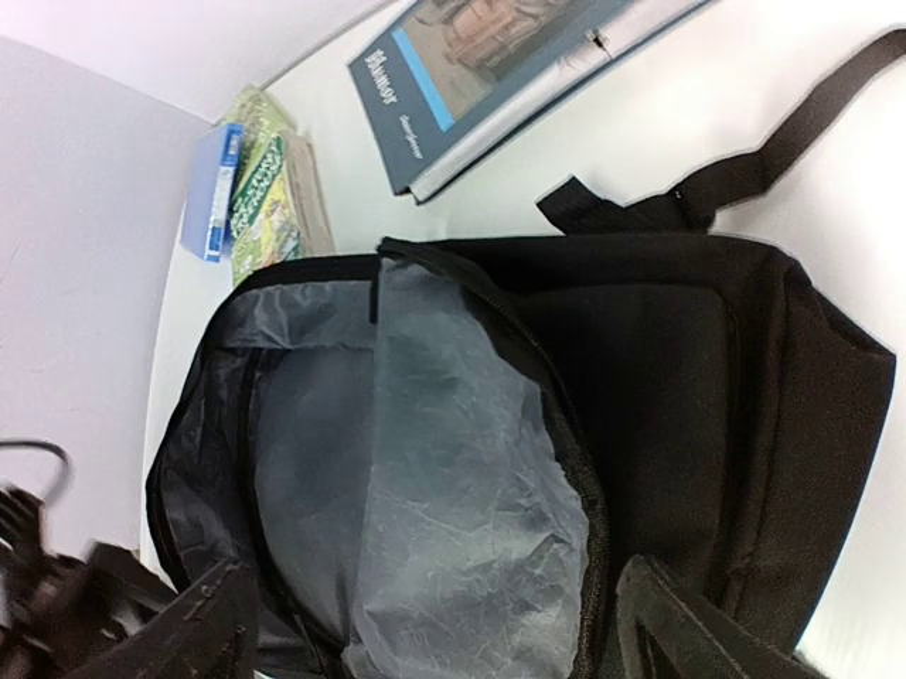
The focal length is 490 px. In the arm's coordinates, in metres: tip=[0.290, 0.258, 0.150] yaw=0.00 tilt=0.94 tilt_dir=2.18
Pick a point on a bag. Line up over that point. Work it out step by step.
Bag: pixel (435, 437)
Where the gripper would land: (581, 538)
Offset right in the picture ≈ -0.073 m
Offset up in the picture ≈ 0.039 m
Picture right, in the arm's axes = (cos(yaw), sin(yaw)) = (cos(0.00), sin(0.00)) = (1.000, 0.000)
Picture up, in the arm's axes = (-sin(yaw), cos(yaw)) = (0.000, 1.000)
Move = offset right × picture right + offset up × picture up = -0.073 × (1.000, 0.000) + 0.039 × (0.000, 1.000) = (-0.073, 0.039) m
Goal = tip + move = (0.290, 0.258) + (-0.073, 0.039) = (0.217, 0.297) m
Distance to move = √((-0.073)² + 0.039²) = 0.083 m
Lined up before moving (within 0.02 m)? 0.083 ≥ 0.02, so no
